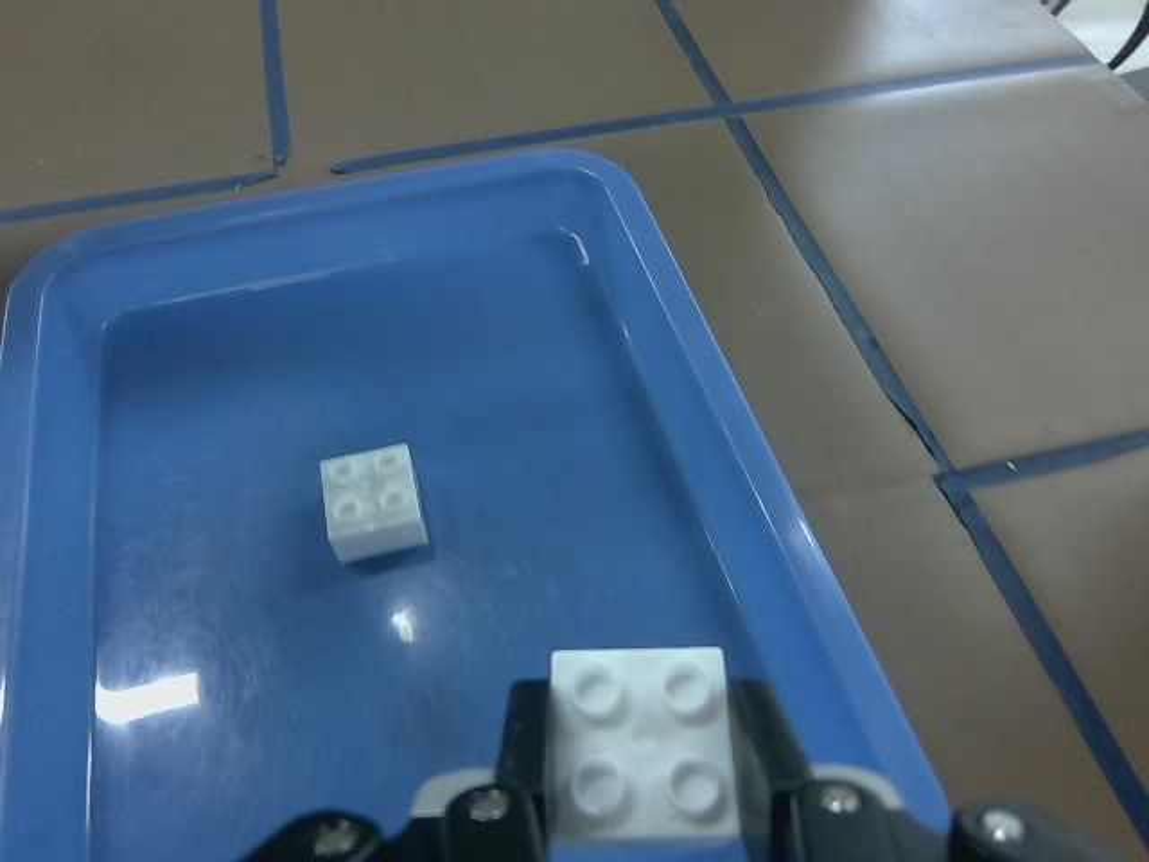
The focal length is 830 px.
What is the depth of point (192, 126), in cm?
44.4
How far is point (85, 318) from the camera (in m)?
0.352
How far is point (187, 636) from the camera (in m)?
0.281
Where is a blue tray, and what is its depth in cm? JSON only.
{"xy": [212, 683], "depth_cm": 27.2}
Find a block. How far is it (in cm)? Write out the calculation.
Location: (640, 762)
Endpoints: (549, 747), (730, 743)
Apparent span = √((730 − 549)² + (747 − 743)²) = 181 px
True span ≈ 2.9 cm
Depth = focal length × true span / apparent span = 830 × 2.9 / 181 = 13.3 cm
